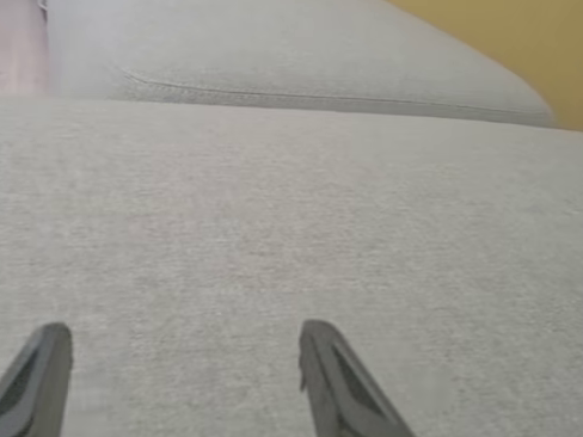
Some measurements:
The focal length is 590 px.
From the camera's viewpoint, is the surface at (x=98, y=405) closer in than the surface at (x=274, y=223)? yes
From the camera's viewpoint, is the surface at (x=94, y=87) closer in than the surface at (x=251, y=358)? no
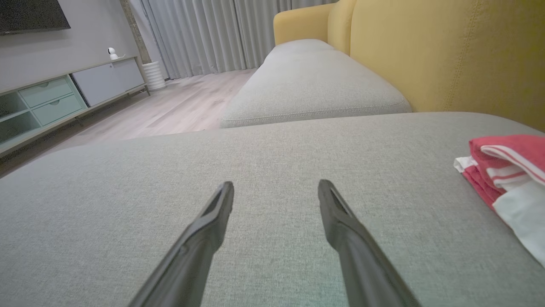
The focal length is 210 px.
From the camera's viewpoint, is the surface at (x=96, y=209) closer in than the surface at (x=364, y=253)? no
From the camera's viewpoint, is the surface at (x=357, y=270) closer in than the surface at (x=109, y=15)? yes
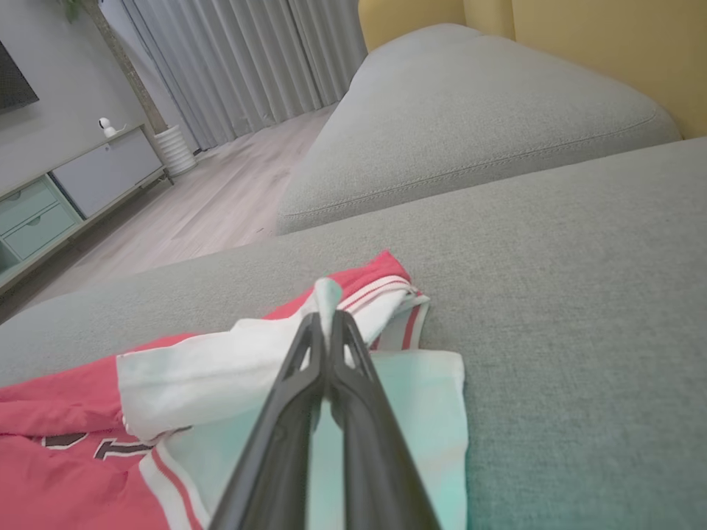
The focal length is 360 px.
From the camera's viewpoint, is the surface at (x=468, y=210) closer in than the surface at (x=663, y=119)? yes
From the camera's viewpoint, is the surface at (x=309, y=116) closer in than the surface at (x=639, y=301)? no
